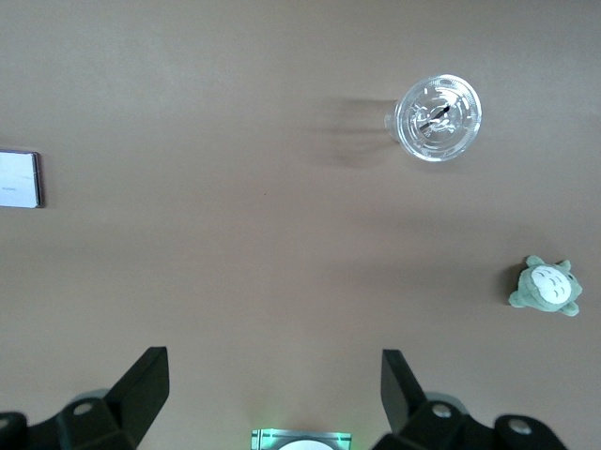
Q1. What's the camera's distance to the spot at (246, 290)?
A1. about 62.2 cm

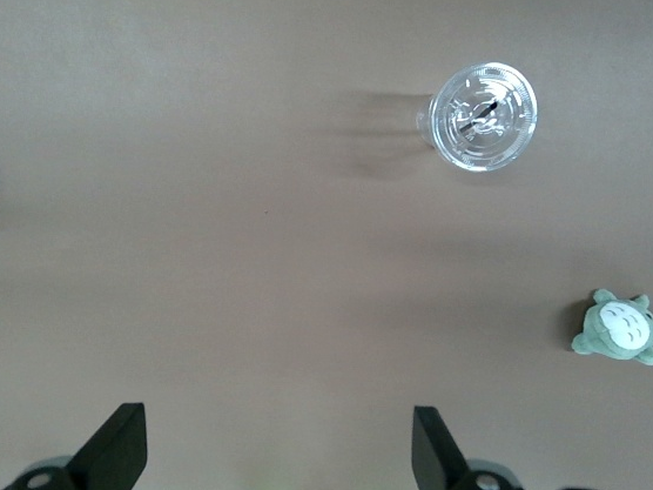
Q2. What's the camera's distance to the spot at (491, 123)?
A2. about 42.9 cm

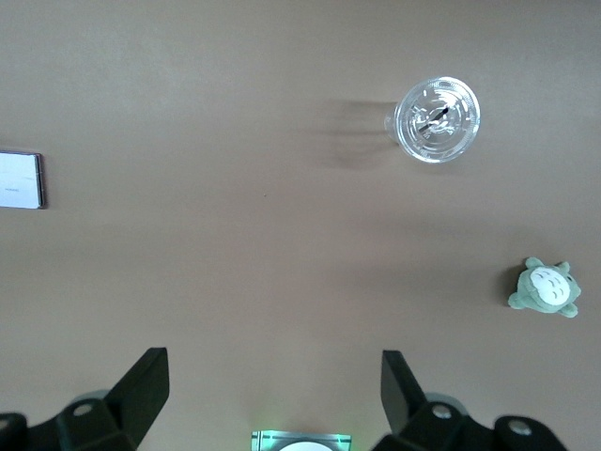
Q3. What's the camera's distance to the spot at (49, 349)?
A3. about 64.4 cm

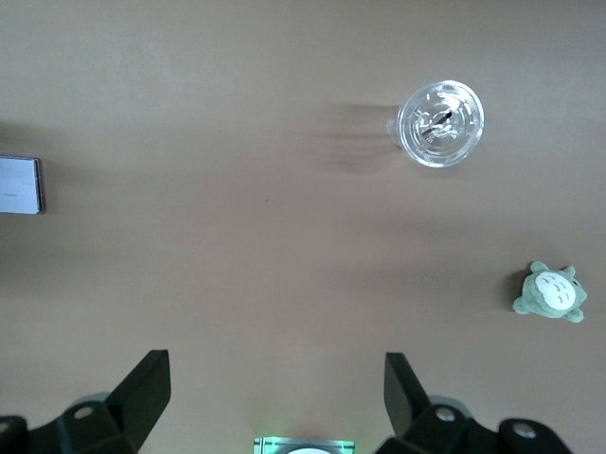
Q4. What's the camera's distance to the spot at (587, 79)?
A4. about 54.8 cm

